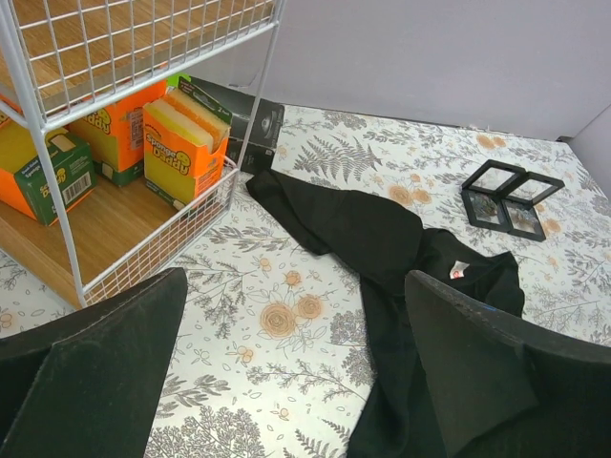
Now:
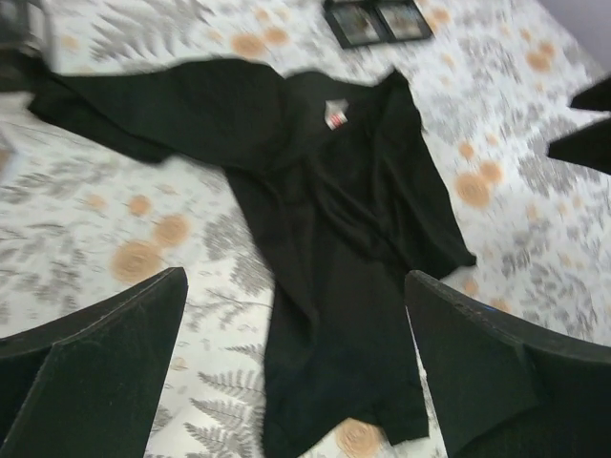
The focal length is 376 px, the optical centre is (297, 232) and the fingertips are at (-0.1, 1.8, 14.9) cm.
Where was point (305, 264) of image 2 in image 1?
[404, 377]
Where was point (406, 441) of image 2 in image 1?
out of view
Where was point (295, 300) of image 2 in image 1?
[391, 402]
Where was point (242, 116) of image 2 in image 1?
[389, 245]
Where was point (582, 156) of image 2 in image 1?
out of view
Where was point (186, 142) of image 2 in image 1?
[341, 247]
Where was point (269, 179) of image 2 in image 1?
[395, 300]
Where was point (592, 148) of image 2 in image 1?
out of view
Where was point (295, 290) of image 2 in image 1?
[395, 394]
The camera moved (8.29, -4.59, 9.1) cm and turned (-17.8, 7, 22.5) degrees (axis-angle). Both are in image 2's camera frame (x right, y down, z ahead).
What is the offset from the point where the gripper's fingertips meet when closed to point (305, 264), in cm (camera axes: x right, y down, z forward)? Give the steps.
Same point in image 1: (404, 377)
Lens distortion: small
Corrected for the turn = (404, 377) rotated by (17.8, -7, -22.5) degrees = (374, 216)
Shift in x = 374 - 305 = 69 px
Pixels from centre = 374 - 297 = 77 px
Depth = (focal length * move right - pixels from centre * move ahead) / shift = (376 * 8.29 - 77 * 9.1) / 69 = (3117.04 - 700.7) / 69 = 2416.34 / 69 = 35.0 cm
Right of the camera = (x - centre x) * depth / focal length = (305 - 297) * 35.0 / 376 = 0.7 cm
Down from the camera = (y - centre y) * depth / focal length = (264 - 232) * 35.0 / 376 = 3.0 cm
Offset = (right, down, depth) - fingertips = (0.7, 3.0, 35.0) - (-0.1, 1.8, 14.9) = (0.8, 1.2, 20.1) cm
Is that point where the fingertips would close? no
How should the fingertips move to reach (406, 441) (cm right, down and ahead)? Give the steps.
Same point in image 1: out of view, so can't triangulate
Depth: about 30.4 cm
Right of the camera: about 8.9 cm
Down from the camera: about 17.1 cm
Offset = (right, down, depth) - fingertips = (8.9, 17.1, 30.4) - (-0.1, 1.8, 14.9) = (9.0, 15.3, 15.5) cm
Is that point where the fingertips would close? no
